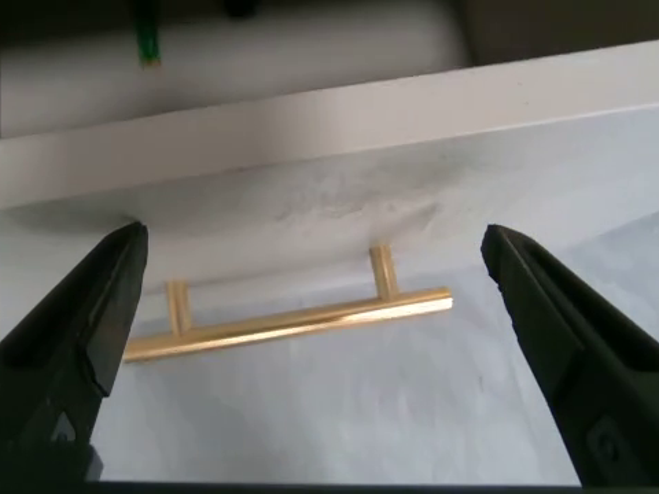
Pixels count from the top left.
estimated depth of the surface at x=420, y=360 ... 47.2cm
camera-to-surface at x=368, y=375 distance ... 47.0cm
the surface at x=420, y=372 camera range ... 47.5cm
